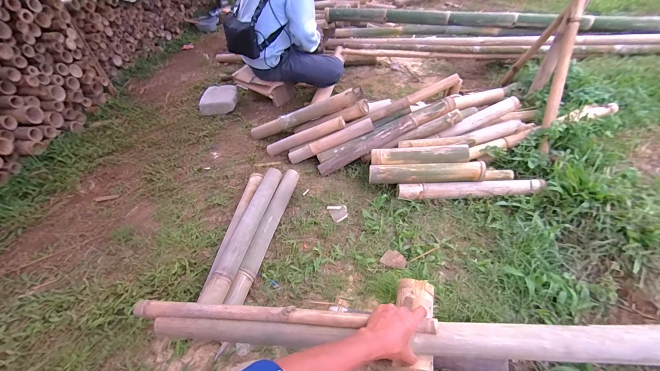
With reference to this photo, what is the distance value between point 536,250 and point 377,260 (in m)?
0.485

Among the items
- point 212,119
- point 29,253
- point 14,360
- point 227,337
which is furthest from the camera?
point 212,119

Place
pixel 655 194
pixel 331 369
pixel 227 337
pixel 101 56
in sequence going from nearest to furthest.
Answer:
pixel 331 369 < pixel 227 337 < pixel 655 194 < pixel 101 56

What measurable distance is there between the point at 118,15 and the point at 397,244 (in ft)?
8.166

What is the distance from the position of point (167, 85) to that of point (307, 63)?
3.760ft

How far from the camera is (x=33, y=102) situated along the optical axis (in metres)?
1.546

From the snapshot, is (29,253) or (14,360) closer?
(14,360)

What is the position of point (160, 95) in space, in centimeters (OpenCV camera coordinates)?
(-115.8, -61.6, 197.6)

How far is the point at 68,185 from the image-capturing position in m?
1.335

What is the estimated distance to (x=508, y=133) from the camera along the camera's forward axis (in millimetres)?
1221

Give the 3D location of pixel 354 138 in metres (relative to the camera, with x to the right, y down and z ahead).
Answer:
(0.109, -0.212, 1.296)

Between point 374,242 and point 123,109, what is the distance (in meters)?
1.800

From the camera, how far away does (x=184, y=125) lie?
1690mm

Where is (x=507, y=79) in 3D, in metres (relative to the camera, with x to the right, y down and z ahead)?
(1.050, -0.631, 1.717)

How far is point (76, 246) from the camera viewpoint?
3.605 feet

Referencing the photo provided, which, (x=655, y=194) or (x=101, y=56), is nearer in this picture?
(x=655, y=194)

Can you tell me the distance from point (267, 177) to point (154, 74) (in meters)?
1.595

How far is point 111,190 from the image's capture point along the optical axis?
1306 mm

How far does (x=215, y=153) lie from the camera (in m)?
1.484

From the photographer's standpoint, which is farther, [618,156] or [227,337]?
[618,156]

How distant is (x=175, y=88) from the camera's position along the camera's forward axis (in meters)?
2.020

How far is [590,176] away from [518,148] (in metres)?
0.253

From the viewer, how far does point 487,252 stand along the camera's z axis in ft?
3.187
